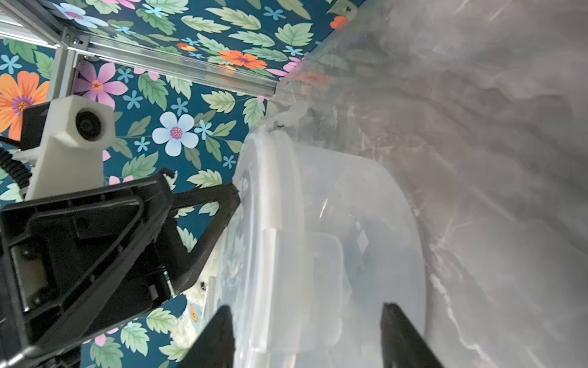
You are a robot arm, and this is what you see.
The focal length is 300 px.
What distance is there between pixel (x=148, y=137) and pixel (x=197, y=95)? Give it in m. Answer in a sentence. In the real scene, pixel (x=148, y=137) and pixel (x=197, y=95) are separated by 0.129 m, point to point.
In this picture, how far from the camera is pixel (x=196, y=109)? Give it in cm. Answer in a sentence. In camera coordinates, pixel (x=196, y=109) has a depth of 63.9 cm.
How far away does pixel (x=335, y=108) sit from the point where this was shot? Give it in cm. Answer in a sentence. Pixel (x=335, y=108) lies at roughly 27.4 cm from the camera.
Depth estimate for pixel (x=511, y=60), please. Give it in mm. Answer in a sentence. The depth of pixel (x=511, y=60) is 117 mm.
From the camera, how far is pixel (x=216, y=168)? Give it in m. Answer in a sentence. Relative to the camera, pixel (x=216, y=168) sits at a depth of 0.666 m.
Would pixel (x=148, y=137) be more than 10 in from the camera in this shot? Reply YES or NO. YES
